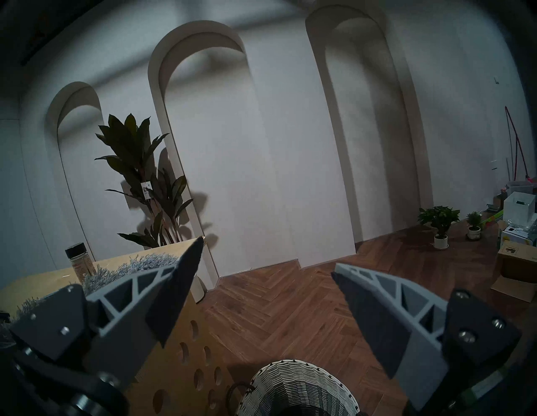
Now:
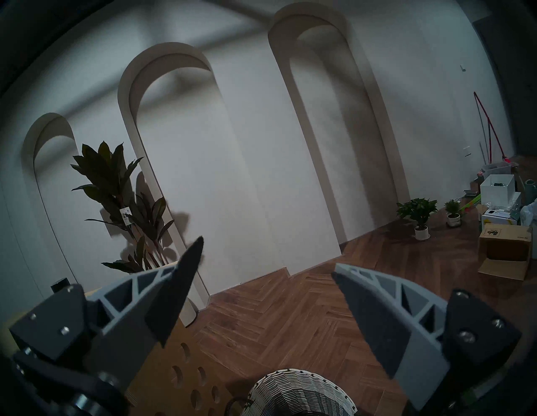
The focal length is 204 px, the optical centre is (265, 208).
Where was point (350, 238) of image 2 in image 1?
[367, 238]
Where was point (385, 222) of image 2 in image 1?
[404, 227]
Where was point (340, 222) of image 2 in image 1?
[358, 220]
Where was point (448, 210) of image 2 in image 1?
[469, 222]
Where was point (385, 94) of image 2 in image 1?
[420, 94]
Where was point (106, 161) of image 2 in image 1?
[131, 133]
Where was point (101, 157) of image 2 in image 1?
[127, 129]
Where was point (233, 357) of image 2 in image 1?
[236, 340]
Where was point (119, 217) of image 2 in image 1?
[139, 191]
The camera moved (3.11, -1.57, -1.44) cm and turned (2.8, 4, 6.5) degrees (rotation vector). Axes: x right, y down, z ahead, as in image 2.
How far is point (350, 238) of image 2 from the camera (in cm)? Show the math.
In image 1: (367, 238)
Lens distortion: small
Without the rotation = (367, 238) rotated by (-2.8, -4, -6.5) degrees = (354, 236)
Disparity in x = 354 − 350 = 4 px, too small to triangulate
Depth ≈ 197.2 cm
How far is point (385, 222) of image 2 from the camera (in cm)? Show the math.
In image 1: (404, 227)
Lens distortion: too large to triangulate
Depth ≈ 198.3 cm
